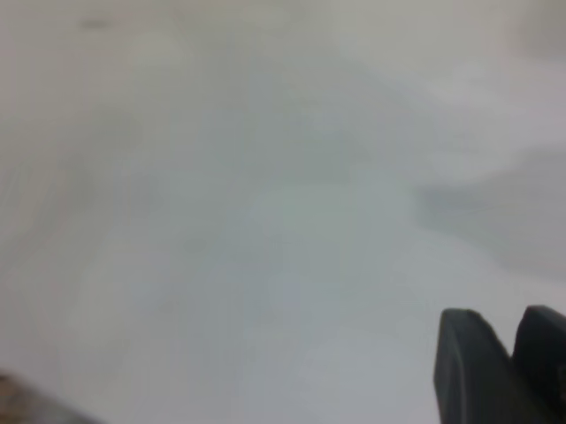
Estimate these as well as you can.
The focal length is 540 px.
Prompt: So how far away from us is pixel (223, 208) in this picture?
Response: About 29.0 centimetres

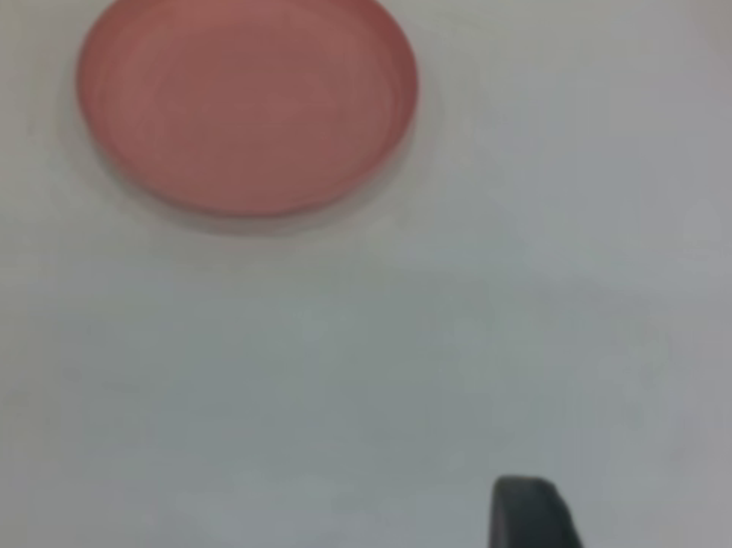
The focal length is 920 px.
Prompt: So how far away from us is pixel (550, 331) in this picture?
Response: About 50.4 centimetres

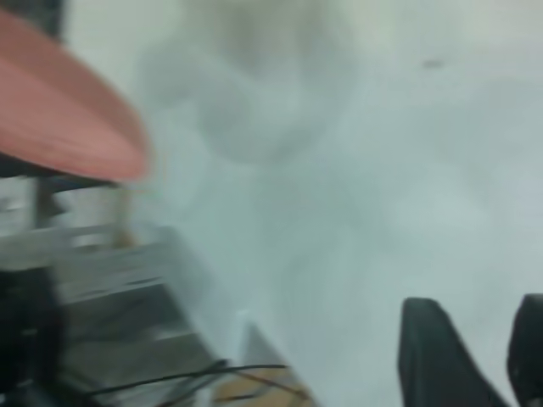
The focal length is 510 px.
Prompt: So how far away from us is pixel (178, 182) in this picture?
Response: About 50.5 centimetres

